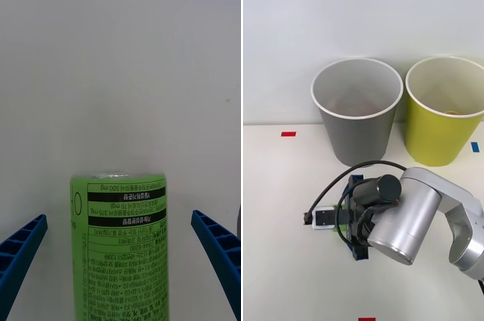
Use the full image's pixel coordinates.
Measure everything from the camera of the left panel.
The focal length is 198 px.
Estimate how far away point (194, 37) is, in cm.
20.5
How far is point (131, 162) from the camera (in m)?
0.175
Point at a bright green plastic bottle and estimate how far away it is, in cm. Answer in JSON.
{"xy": [120, 251], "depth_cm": 10.2}
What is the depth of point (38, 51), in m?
0.148
